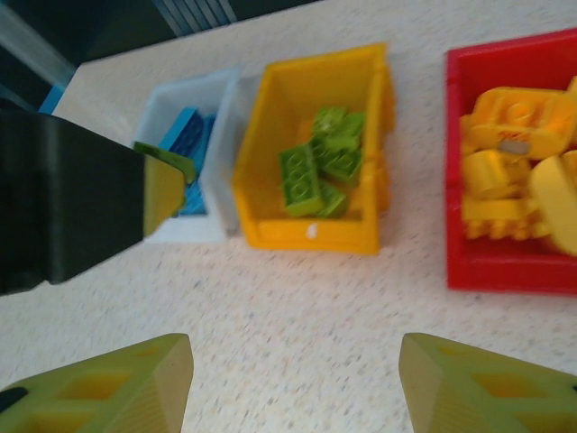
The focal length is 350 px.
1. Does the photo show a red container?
yes
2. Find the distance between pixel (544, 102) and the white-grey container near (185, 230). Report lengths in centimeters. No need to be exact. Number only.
31
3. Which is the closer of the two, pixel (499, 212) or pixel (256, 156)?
pixel (499, 212)
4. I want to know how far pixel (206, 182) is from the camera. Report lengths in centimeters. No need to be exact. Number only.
32
